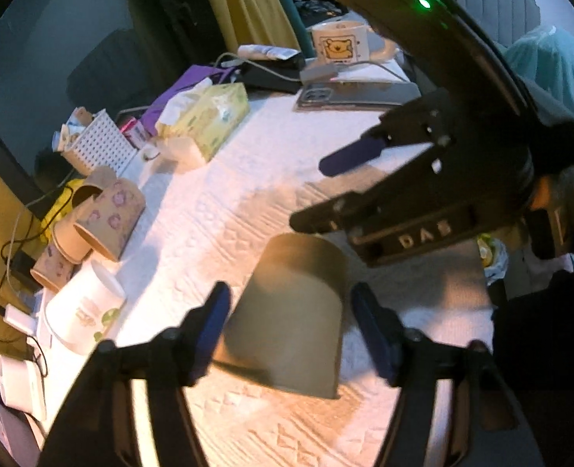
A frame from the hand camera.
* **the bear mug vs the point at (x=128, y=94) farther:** The point at (x=128, y=94)
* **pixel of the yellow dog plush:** Not in the image
